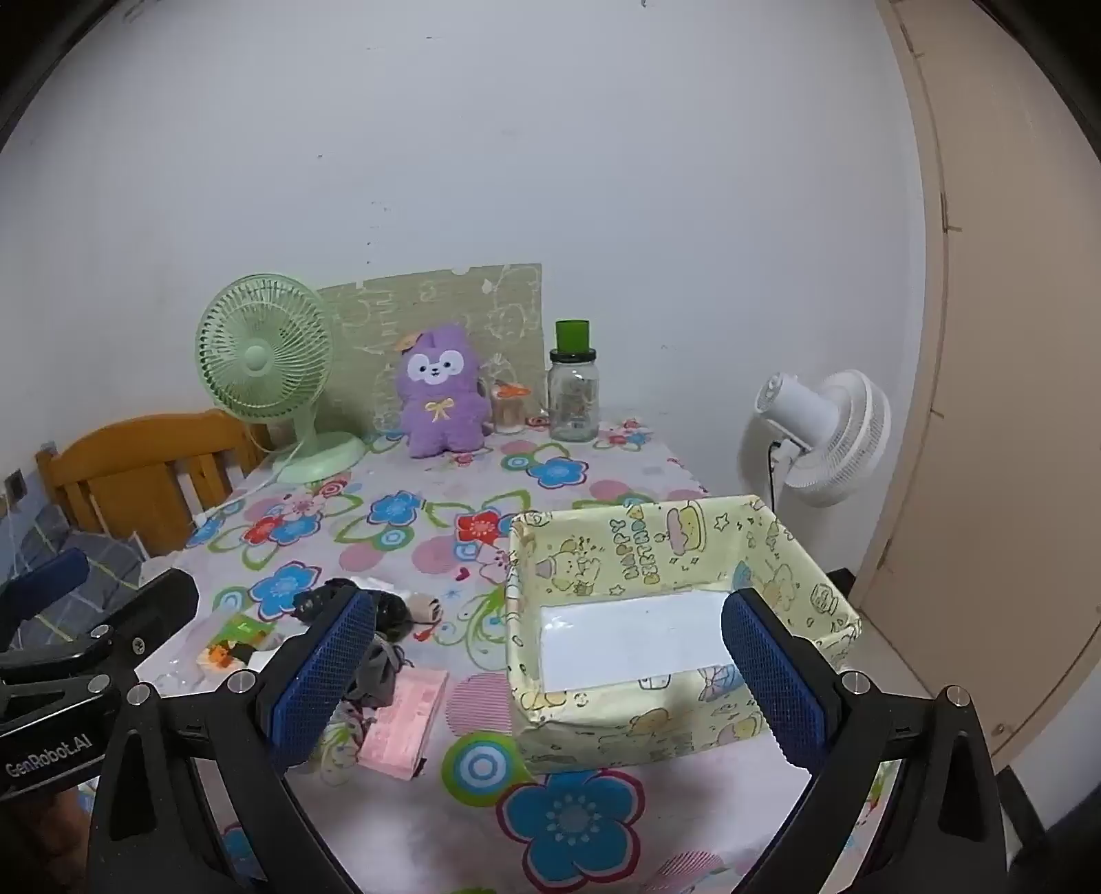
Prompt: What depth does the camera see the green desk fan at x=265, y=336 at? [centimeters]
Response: 45

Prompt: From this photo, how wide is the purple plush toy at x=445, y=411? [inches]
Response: 5

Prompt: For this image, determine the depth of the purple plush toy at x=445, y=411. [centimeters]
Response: 63

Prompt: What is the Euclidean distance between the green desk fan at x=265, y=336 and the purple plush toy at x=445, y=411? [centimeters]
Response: 30

